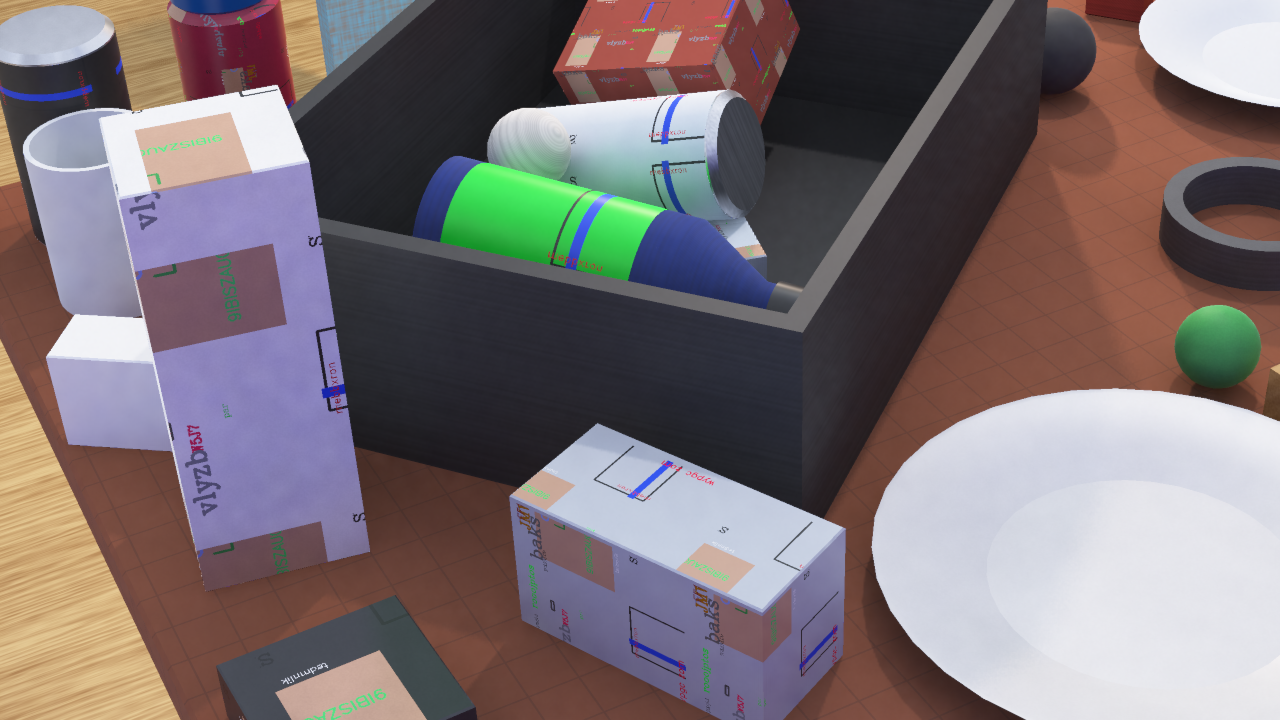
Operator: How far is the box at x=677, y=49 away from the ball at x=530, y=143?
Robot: About 11.7 cm
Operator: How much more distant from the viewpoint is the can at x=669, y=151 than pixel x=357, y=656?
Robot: About 21.6 cm
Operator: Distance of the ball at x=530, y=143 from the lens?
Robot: About 101.7 cm
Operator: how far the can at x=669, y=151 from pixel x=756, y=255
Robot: About 6.8 cm
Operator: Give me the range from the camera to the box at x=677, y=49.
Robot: About 108.7 cm
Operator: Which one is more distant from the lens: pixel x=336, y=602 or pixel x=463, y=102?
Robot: Pixel x=463, y=102
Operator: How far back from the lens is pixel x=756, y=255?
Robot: About 102.2 cm
